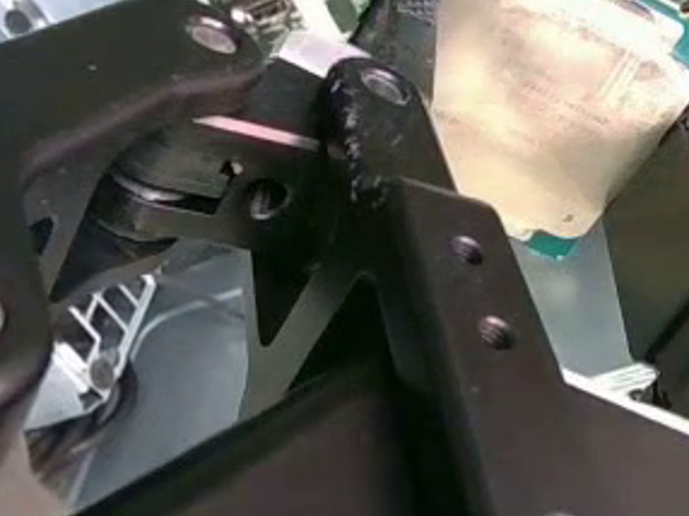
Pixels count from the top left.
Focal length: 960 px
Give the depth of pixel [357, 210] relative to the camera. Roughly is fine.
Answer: 10 cm
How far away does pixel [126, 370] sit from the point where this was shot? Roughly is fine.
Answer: 39 cm
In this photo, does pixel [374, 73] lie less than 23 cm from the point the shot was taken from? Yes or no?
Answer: yes
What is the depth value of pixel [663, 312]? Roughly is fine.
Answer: 12 cm
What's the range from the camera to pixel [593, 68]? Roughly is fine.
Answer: 13 cm
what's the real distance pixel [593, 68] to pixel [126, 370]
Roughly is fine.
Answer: 29 cm
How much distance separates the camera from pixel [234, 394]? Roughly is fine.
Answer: 35 cm
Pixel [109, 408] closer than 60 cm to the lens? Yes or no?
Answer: yes
